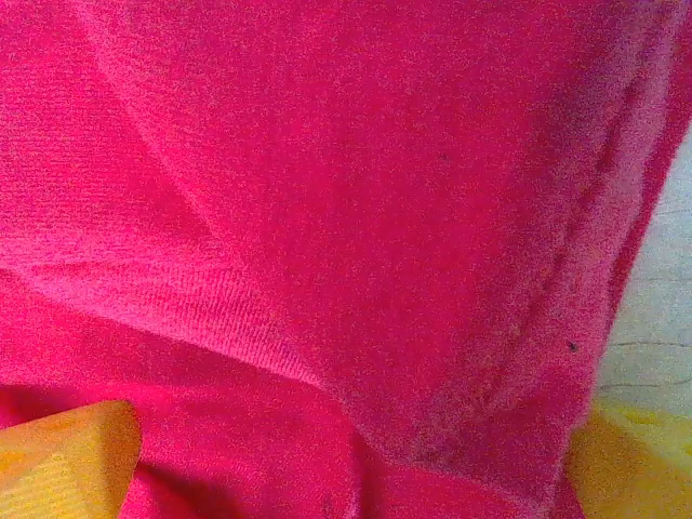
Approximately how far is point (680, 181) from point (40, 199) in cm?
11.7

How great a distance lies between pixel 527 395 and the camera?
0.083 metres

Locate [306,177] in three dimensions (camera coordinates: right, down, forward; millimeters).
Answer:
(-6, -15, 76)

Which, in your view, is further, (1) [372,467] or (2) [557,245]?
(1) [372,467]

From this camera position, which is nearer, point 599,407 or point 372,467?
point 599,407

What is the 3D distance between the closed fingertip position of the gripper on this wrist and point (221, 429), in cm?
3.6

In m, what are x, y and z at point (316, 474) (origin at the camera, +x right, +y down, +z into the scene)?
(-0.006, 0.053, 0.105)

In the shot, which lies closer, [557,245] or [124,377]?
[557,245]

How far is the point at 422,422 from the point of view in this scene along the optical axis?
0.262ft

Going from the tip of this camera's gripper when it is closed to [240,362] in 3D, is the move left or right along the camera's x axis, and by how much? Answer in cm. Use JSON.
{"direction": "left", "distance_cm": 2.6}

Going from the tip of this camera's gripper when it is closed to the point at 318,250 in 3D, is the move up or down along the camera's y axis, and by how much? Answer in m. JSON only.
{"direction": "up", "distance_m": 0.037}

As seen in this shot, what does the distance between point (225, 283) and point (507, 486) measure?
6.9cm

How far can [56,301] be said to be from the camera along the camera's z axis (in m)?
0.104

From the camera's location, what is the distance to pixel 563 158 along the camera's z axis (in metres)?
0.068

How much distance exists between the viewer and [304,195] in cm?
7.7

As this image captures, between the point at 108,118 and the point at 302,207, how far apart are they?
0.044 metres

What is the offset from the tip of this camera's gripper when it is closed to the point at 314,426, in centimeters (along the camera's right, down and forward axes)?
(-0.8, 0.6, 1.1)

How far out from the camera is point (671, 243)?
0.072m

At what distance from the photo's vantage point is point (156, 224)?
0.085 metres

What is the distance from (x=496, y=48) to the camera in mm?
66

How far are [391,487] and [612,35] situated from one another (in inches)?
3.98

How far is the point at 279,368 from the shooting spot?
3.48 inches

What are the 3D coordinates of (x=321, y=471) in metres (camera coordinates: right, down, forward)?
(-0.005, 0.052, 0.105)

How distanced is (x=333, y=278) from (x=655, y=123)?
0.057 m

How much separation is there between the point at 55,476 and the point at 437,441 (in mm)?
67
